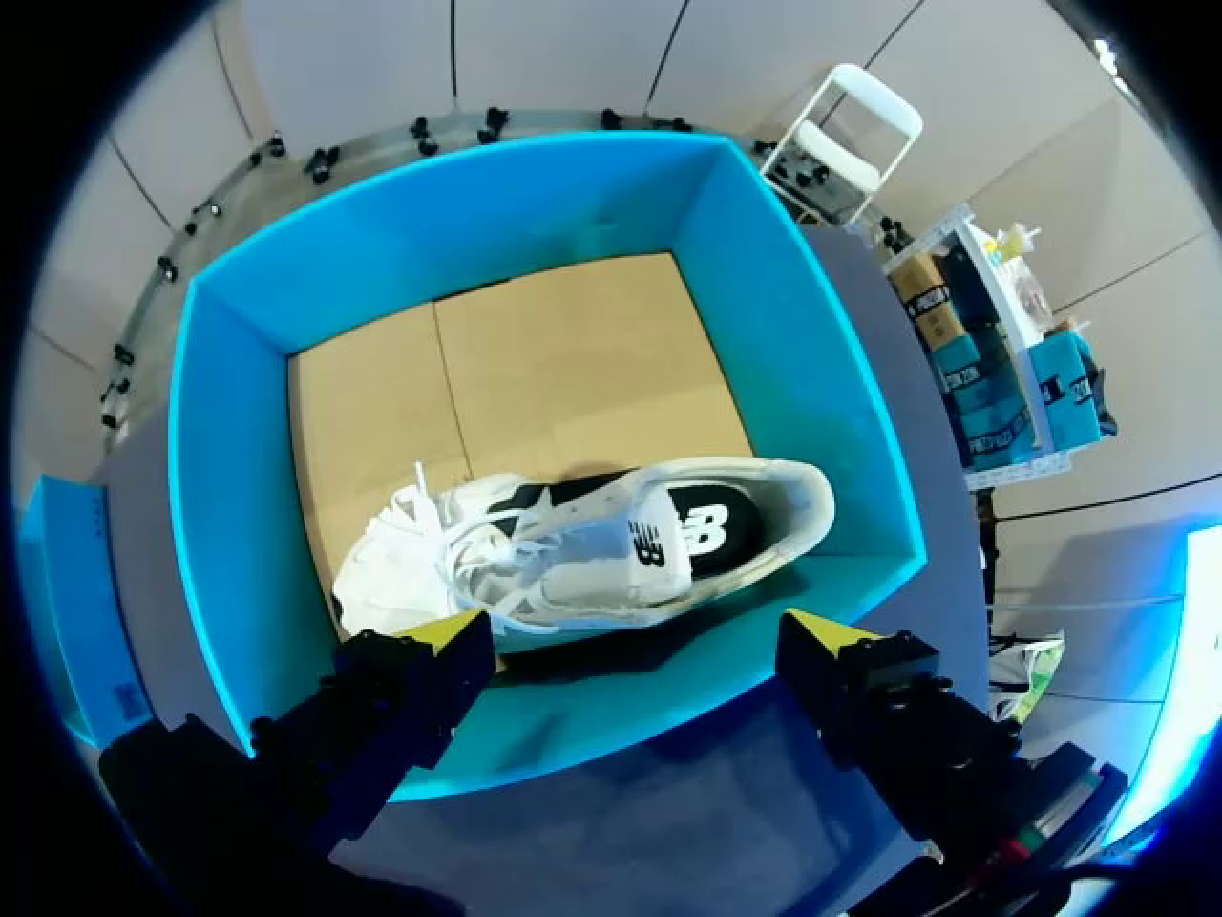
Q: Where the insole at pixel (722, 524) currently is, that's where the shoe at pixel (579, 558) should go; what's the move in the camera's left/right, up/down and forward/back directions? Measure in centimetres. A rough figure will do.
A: 8 cm right / 1 cm up / 7 cm forward
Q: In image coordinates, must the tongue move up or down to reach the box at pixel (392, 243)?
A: up
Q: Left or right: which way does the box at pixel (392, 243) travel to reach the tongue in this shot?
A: right
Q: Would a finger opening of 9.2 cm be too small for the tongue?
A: no
